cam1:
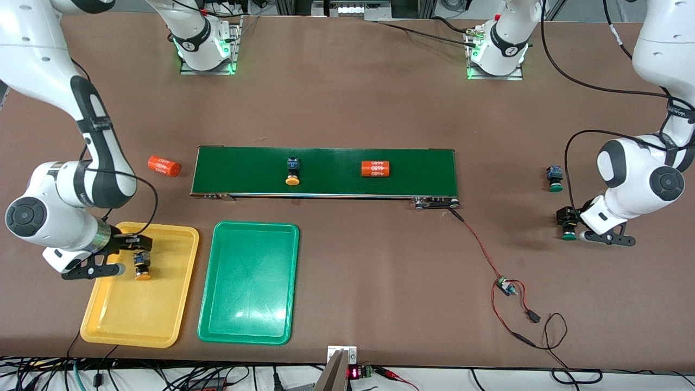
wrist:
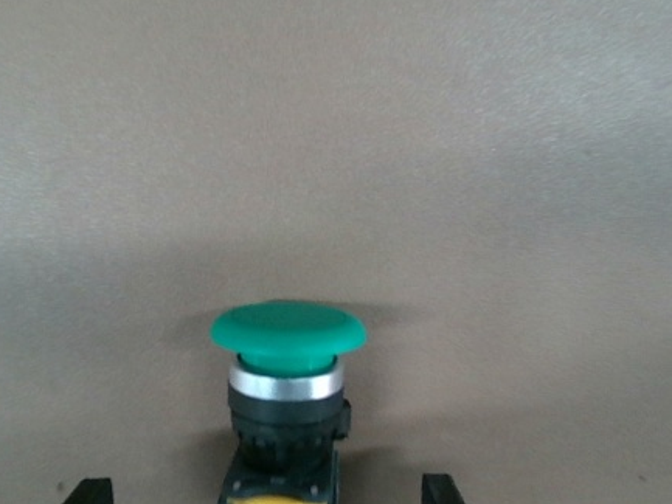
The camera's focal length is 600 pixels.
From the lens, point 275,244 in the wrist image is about 17 cm away.
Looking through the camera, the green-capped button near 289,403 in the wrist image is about 14 cm away.
